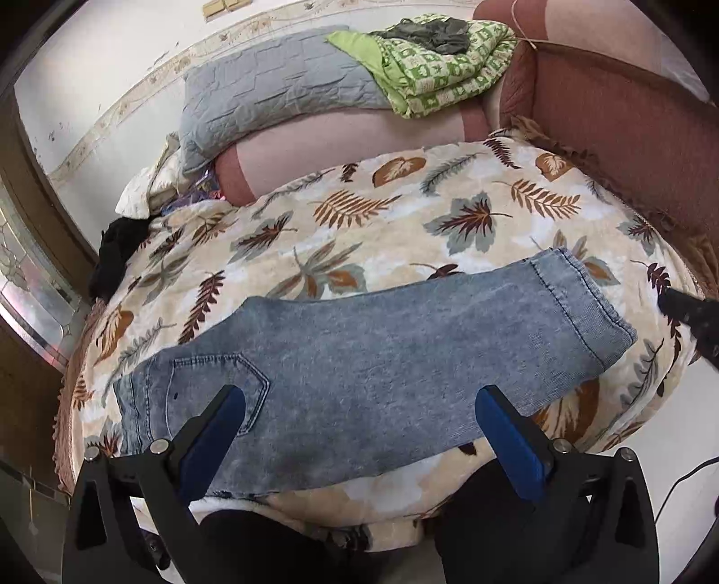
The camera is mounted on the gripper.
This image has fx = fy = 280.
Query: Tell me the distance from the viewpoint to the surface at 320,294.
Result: That's 37.1 cm.
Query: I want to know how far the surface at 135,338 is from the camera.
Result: It's 40.4 cm away.
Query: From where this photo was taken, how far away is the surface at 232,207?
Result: I'd say 68.8 cm.
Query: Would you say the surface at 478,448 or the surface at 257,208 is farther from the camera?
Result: Farther: the surface at 257,208
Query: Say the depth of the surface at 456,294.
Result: Approximately 29.5 cm.
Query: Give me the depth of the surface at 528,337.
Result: I'd say 23.6 cm.
